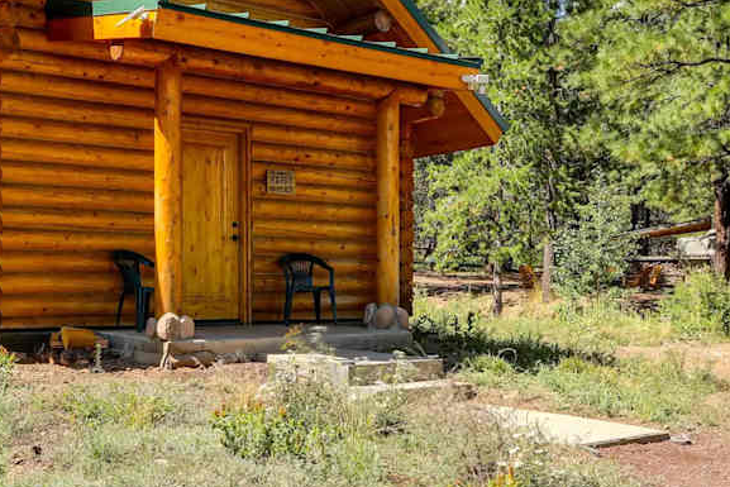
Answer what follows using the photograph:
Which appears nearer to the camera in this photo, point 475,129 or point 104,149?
point 104,149

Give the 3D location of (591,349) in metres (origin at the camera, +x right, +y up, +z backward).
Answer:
(3.14, -1.46, -11.02)

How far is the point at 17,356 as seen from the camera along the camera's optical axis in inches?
319

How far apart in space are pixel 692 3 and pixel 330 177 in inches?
353

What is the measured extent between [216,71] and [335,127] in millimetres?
2450

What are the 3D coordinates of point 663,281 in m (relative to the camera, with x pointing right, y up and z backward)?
(12.21, -1.52, -32.37)

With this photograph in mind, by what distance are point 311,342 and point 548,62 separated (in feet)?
47.6

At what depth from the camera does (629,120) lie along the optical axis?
1795 cm

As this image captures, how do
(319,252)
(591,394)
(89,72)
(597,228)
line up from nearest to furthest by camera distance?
(591,394) → (89,72) → (319,252) → (597,228)

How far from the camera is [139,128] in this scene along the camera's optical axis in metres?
9.28

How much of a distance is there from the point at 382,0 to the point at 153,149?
350 centimetres

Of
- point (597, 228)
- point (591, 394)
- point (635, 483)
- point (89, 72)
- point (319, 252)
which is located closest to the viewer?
point (635, 483)

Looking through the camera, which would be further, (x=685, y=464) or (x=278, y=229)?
(x=278, y=229)

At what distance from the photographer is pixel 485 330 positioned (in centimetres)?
1216

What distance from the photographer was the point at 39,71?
8.52 meters

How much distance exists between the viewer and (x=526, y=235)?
21515mm

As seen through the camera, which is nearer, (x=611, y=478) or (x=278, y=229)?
(x=611, y=478)

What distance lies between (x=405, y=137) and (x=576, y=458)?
712 centimetres

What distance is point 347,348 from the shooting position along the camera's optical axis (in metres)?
9.15

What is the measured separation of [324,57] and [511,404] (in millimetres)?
4188

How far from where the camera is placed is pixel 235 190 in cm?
1006

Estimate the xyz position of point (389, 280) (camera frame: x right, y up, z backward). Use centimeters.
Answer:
(31, -45, -1001)

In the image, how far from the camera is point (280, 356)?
7550 millimetres
